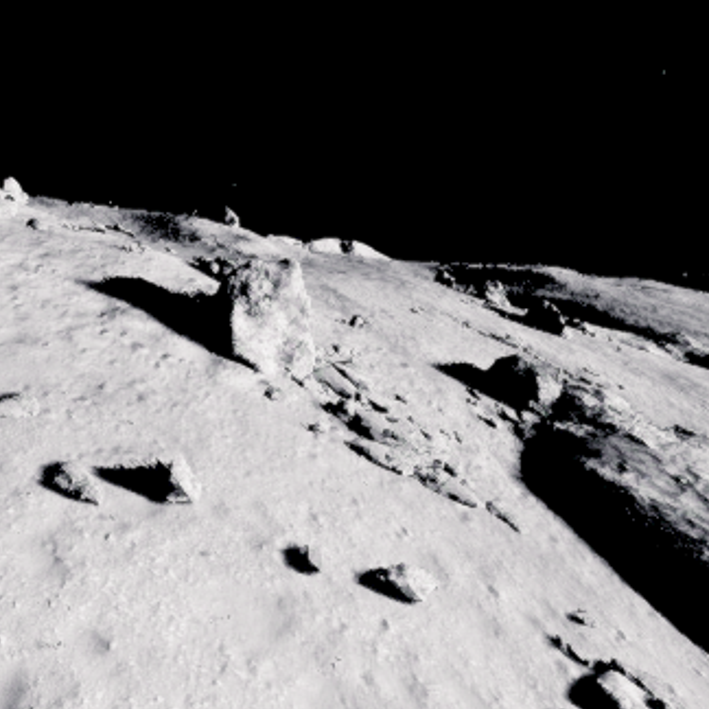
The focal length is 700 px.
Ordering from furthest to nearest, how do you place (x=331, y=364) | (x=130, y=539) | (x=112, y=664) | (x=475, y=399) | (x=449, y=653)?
(x=475, y=399) > (x=331, y=364) > (x=449, y=653) > (x=130, y=539) > (x=112, y=664)

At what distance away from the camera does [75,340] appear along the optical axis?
16.2 meters

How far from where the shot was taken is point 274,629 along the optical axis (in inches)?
392

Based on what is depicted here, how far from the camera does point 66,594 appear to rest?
8.94 m

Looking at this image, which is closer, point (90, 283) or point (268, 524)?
point (268, 524)

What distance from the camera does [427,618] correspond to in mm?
11846

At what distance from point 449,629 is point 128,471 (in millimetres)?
5896

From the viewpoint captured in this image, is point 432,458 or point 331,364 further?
point 331,364

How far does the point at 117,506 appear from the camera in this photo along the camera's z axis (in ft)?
36.4

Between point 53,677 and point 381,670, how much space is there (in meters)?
4.34

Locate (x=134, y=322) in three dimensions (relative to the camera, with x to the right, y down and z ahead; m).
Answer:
(-5.96, -0.92, 18.74)

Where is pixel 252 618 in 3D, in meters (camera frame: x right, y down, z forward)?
(-1.40, 3.53, 9.97)

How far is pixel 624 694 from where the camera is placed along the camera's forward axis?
11.6 m

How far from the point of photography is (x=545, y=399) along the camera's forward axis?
1187 inches

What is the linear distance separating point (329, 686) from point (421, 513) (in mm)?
6771

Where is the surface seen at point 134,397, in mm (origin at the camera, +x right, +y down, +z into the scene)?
(-4711, 852, 15001)

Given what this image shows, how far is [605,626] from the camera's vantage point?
1442cm

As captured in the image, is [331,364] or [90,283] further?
[331,364]

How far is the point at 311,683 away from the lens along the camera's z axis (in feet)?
30.3

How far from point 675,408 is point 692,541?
89.1ft

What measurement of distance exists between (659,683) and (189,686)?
820 centimetres

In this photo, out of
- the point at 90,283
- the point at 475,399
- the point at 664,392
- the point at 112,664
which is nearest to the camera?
the point at 112,664

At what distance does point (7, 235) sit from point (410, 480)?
1486 cm
